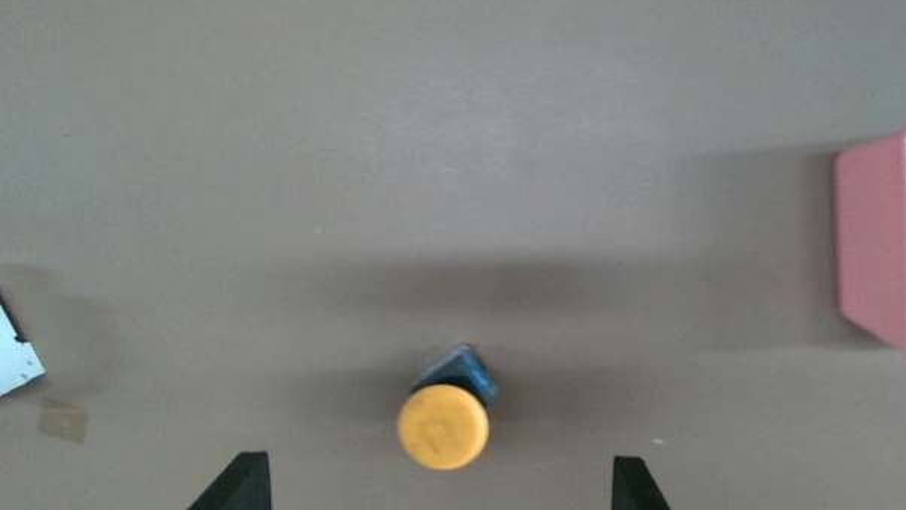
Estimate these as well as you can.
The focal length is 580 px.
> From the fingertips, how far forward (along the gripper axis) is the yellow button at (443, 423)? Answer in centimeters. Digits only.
9
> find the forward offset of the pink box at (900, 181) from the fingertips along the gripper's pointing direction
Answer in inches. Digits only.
4
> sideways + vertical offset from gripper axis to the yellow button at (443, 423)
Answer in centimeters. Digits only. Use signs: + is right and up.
(-1, -2)
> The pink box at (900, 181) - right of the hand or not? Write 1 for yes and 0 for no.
1
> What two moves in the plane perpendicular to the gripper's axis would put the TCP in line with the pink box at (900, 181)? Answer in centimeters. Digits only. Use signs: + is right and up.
(20, 8)
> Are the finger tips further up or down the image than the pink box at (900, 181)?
down
